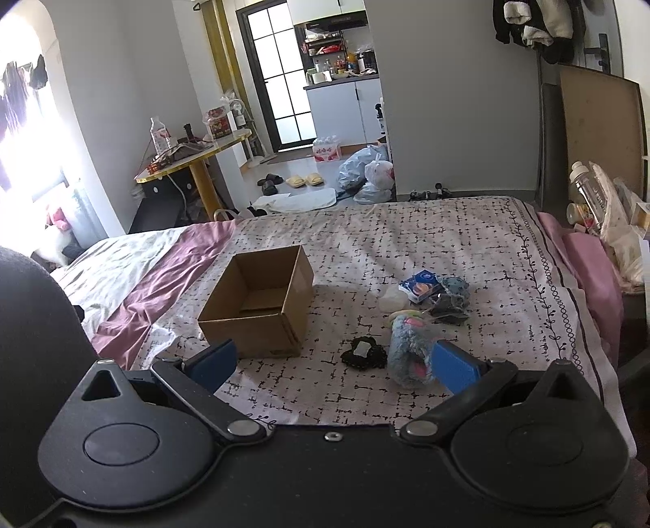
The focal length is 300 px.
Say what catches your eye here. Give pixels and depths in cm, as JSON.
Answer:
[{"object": "blue plush toy", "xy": [408, 351], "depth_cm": 38.2}, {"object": "bed", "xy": [508, 284], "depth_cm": 51.1}, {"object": "empty cardboard box", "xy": [260, 305], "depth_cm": 60.8}]

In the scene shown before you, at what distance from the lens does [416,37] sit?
1195mm

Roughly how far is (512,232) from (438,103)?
1142mm

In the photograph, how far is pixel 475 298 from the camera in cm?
51.7

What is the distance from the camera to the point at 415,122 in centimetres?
150.0

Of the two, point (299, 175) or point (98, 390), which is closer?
point (98, 390)

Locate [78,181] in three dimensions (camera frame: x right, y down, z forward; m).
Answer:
(-1.886, -0.647, 1.584)

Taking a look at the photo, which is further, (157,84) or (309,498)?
(157,84)

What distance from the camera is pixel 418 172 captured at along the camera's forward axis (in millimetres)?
1691

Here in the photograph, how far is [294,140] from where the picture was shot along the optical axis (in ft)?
11.003

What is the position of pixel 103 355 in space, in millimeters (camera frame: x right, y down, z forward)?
(-549, 207, 553)

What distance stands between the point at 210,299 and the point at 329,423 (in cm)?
29.3

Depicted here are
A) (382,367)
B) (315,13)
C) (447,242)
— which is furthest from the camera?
(315,13)

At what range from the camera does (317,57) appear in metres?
2.618

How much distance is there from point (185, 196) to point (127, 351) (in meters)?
1.178

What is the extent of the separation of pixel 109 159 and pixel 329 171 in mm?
1760

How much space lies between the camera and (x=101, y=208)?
59.47 inches

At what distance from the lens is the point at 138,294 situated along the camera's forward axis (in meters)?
0.782
